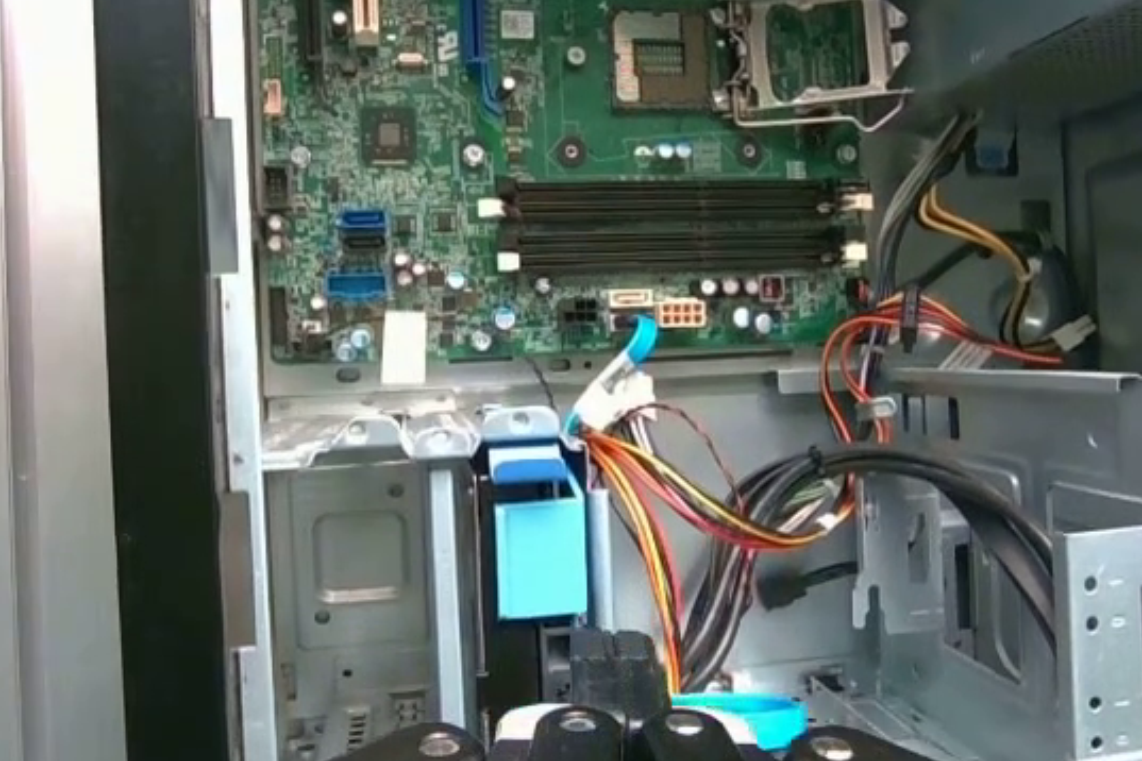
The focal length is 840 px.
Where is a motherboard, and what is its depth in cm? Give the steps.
Position in the image: (549, 64)
Edge pixels: (259, 93), (870, 79)
Size in pixels = √((870 − 259)² + (93 − 79)²) = 611 px
Physical size ≈ 24.0 cm
Distance from the camera = focal length × physical size ÷ size in pixels = 840 × 24.0 ÷ 611 = 33.0 cm
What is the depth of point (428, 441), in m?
0.185
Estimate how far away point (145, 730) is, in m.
0.160
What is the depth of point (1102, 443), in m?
0.236
